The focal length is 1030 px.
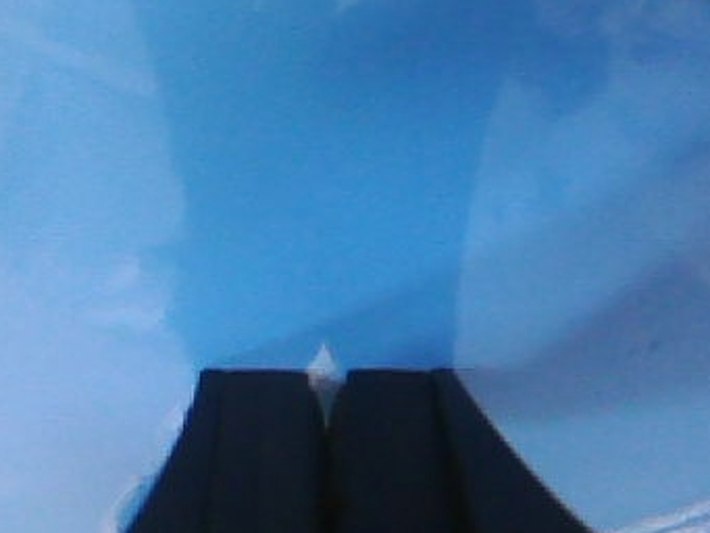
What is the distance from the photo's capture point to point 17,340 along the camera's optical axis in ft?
0.378

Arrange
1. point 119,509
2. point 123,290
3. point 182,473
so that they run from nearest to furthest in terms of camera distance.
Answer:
point 182,473 < point 123,290 < point 119,509

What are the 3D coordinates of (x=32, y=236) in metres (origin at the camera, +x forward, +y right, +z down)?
(0.105, -0.033, -0.003)

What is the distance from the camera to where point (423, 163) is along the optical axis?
0.341 ft

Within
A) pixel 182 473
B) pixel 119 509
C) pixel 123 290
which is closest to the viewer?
pixel 182 473

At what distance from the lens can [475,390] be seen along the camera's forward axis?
119mm

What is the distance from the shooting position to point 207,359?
116mm

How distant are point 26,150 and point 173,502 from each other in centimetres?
3.6

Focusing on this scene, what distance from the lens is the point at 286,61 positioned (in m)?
0.094

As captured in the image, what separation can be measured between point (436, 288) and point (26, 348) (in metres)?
0.046

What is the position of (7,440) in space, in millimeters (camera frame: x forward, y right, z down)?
(127, -42, 21)

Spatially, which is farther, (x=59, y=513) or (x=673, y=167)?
(x=59, y=513)

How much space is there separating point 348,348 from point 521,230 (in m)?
0.023

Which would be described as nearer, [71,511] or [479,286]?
[479,286]

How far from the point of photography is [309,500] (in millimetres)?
87

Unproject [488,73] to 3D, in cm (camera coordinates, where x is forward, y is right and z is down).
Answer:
(9.6, 1.2, -1.8)

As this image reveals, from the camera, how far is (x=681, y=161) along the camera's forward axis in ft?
0.328

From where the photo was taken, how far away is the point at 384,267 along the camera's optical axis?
10.9cm

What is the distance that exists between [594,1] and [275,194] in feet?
0.118

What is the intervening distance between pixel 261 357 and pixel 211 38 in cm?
3.8

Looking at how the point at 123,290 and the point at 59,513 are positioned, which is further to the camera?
the point at 59,513

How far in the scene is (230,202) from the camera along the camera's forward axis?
0.342ft
